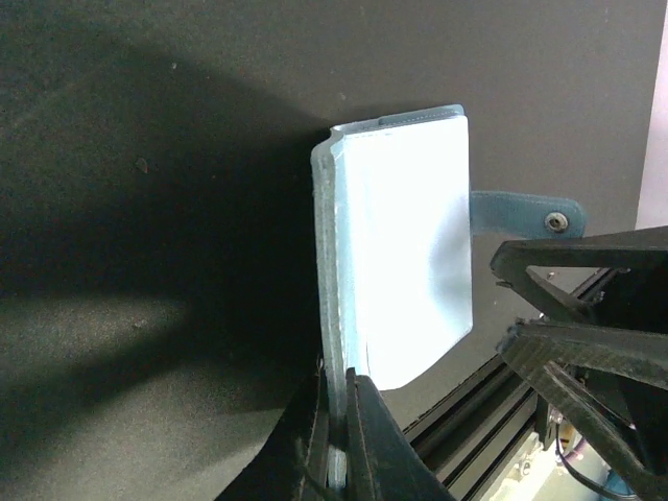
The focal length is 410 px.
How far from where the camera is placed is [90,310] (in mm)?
89

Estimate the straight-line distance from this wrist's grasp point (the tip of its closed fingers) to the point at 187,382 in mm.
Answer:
41

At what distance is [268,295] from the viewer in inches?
4.84

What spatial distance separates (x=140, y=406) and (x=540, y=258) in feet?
0.52

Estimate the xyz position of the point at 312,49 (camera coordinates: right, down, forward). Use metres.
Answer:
(-0.007, -0.061, 0.121)

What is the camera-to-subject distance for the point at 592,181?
1.172 ft

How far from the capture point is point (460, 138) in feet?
0.52

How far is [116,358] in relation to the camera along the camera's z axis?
0.09 m

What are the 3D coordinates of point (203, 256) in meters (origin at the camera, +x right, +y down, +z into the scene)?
(-0.034, 0.001, 0.106)

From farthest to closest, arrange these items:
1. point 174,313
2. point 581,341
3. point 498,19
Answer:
point 498,19
point 581,341
point 174,313

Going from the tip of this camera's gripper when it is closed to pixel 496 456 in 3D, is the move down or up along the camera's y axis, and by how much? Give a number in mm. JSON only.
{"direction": "down", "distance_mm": 107}

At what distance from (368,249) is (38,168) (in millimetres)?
86

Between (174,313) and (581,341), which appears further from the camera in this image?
(581,341)

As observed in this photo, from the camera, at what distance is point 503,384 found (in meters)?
0.28

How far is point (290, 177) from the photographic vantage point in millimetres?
122

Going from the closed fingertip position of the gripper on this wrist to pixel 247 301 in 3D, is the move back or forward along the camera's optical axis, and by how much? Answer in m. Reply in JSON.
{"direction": "forward", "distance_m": 0.022}

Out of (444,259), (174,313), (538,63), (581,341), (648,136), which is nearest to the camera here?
(174,313)

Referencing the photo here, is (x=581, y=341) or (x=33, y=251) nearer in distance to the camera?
(x=33, y=251)

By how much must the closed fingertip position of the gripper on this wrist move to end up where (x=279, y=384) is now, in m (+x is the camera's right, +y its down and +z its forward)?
(-0.018, 0.009, 0.036)

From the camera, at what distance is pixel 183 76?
0.10m

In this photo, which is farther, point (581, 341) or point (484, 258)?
point (484, 258)

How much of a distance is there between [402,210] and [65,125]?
0.311ft

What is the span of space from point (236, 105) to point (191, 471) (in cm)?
10.0

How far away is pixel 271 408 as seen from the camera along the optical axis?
0.428 ft

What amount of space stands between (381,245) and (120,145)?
78 mm

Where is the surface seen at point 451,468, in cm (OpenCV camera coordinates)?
(6.6, 12.2, 23.1)

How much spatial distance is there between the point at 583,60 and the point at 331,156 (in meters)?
0.29
